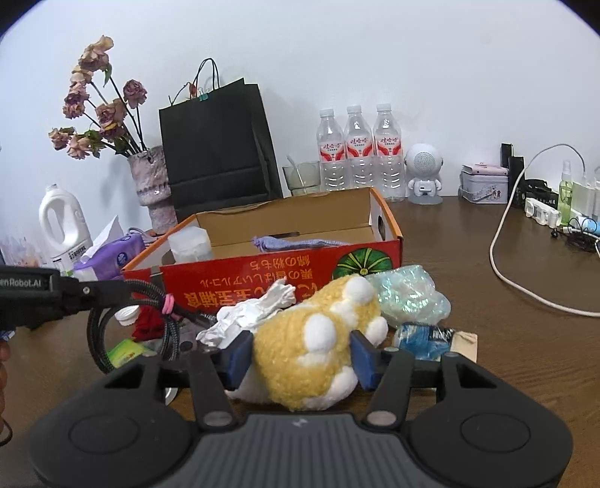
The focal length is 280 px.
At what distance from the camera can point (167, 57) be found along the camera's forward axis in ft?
1.821

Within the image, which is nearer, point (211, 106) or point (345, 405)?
point (345, 405)

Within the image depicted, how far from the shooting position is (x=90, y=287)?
0.524ft

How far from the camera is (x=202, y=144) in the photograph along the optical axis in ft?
1.868

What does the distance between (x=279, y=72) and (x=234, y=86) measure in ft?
0.447

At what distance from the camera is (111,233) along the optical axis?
1.437ft

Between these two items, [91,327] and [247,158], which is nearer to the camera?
[91,327]

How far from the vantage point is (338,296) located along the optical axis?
149mm

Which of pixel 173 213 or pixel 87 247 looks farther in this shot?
pixel 173 213

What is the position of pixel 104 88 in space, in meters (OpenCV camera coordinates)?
(-0.676, -0.625, 0.619)

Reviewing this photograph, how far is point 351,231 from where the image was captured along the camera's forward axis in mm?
468

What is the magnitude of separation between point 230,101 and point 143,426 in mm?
626

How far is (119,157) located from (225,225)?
2.038 feet

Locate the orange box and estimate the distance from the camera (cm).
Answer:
(262, 279), 28.3 cm

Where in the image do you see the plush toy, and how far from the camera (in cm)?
(315, 342), 12.3 cm

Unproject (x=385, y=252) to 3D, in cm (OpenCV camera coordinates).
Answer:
(7.8, -1.7, 25.3)

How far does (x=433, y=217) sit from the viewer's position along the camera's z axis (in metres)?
0.489

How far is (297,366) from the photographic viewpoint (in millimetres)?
121

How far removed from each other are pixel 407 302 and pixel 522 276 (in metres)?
0.201
